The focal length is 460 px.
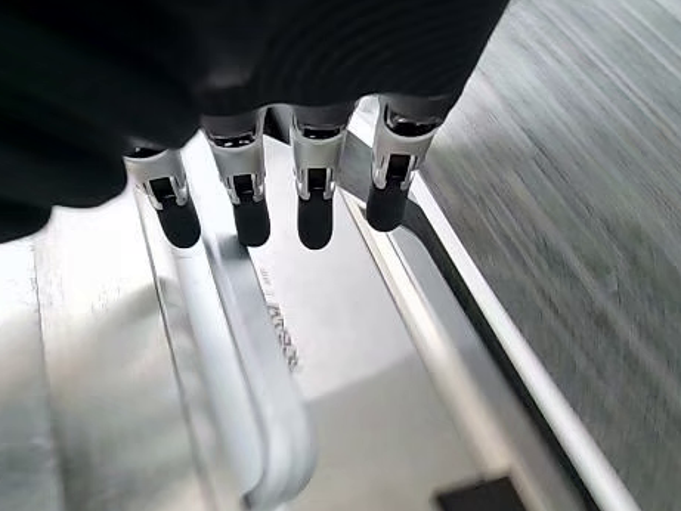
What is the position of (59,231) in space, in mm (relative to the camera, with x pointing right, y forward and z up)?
(-127, 200, 11)

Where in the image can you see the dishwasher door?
(325, 409)

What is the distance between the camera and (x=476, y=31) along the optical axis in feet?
0.26

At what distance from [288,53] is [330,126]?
0.05 metres

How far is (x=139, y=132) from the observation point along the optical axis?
60 millimetres

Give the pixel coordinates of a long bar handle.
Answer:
[259, 395]

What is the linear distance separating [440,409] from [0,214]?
169 mm

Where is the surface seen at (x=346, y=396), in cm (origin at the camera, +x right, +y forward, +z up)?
(0.2, 18.2, -5.6)

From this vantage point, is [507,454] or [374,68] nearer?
[374,68]

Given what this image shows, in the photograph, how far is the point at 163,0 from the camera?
6.3cm

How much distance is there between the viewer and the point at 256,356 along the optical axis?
15.6 centimetres

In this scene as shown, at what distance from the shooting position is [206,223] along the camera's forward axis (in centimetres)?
17.6

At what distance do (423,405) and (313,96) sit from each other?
0.456ft

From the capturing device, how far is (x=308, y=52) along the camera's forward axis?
7.4 cm

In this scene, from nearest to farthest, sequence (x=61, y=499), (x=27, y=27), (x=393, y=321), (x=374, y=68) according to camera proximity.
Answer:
(x=27, y=27), (x=374, y=68), (x=61, y=499), (x=393, y=321)

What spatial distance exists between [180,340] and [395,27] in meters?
0.15

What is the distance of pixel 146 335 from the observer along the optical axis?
0.604 ft

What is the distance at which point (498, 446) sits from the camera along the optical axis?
183 mm

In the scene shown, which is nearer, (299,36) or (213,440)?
(299,36)
